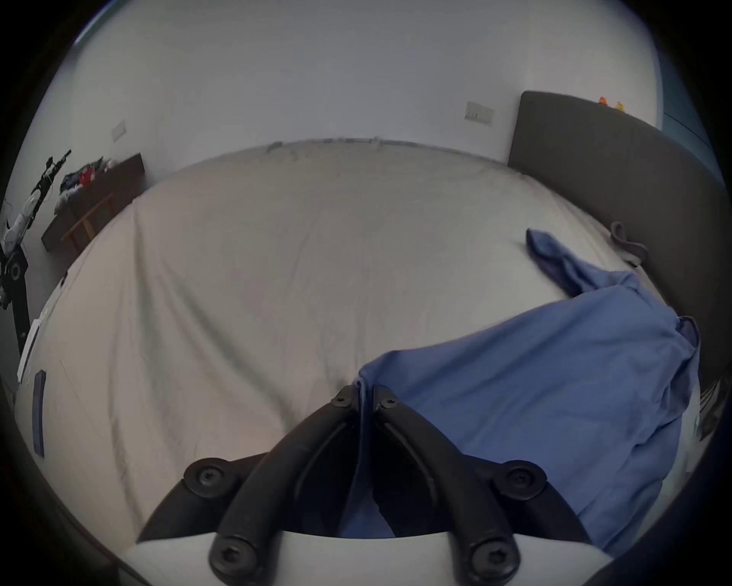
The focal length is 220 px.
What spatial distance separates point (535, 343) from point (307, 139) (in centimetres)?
118.7

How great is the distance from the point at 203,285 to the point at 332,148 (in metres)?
0.756

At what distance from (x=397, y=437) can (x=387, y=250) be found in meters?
0.207

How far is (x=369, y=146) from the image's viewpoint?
78.0 centimetres

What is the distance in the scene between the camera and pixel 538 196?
0.536 metres

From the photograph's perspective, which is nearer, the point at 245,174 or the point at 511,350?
the point at 511,350

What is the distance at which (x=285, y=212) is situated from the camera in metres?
0.311

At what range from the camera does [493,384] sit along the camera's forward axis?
12.9cm

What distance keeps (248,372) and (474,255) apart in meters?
0.269

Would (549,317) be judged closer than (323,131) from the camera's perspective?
Yes

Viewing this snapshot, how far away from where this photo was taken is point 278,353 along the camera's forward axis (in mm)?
151

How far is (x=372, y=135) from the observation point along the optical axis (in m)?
0.908

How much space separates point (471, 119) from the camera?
0.828m

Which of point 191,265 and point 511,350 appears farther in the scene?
point 191,265

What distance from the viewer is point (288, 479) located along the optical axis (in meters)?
0.043

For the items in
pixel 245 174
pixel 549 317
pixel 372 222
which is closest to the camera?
pixel 549 317

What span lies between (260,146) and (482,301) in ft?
3.949

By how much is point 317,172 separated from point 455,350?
506mm

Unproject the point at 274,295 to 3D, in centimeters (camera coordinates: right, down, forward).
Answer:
(-8.6, 0.1, 19.1)

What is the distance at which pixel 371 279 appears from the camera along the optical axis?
0.210 metres

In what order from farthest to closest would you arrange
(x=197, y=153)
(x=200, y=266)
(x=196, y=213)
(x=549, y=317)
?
(x=197, y=153) → (x=196, y=213) → (x=200, y=266) → (x=549, y=317)

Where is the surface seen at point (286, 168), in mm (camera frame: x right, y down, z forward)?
(-219, -345, 508)

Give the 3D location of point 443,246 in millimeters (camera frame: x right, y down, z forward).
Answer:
(97, -60, 257)
